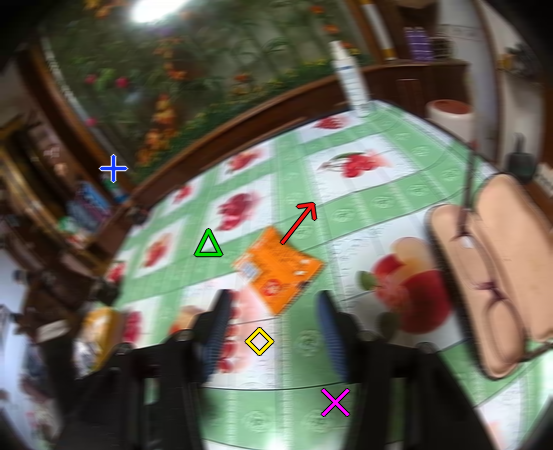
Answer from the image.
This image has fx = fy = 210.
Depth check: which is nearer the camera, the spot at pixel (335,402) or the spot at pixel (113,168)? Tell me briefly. Going with the spot at pixel (335,402).
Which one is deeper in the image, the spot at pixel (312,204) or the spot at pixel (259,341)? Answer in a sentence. I think the spot at pixel (312,204).
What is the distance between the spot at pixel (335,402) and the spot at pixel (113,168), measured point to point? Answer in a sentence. I'd say 165.2 centimeters.
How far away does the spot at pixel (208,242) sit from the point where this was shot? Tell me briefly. Maybe 32.7 centimeters.
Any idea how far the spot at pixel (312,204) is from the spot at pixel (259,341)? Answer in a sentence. The distance is about 17.7 centimeters.
